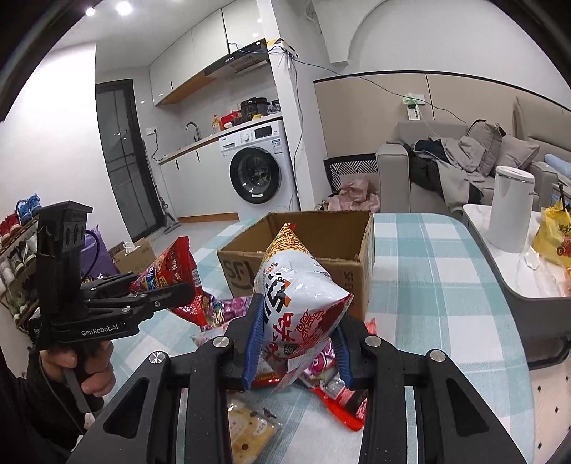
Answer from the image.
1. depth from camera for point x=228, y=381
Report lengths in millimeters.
The depth is 63 millimeters.
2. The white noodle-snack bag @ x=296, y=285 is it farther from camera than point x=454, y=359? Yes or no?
No.
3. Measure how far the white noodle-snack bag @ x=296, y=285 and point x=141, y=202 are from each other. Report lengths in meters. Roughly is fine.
About 3.45 meters apart.
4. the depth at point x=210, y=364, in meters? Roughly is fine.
0.06 meters, roughly.
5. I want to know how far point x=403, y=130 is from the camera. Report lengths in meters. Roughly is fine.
Point x=403, y=130 sits about 1.87 meters away.
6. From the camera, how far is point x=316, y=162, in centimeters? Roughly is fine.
Maybe 206 centimeters.
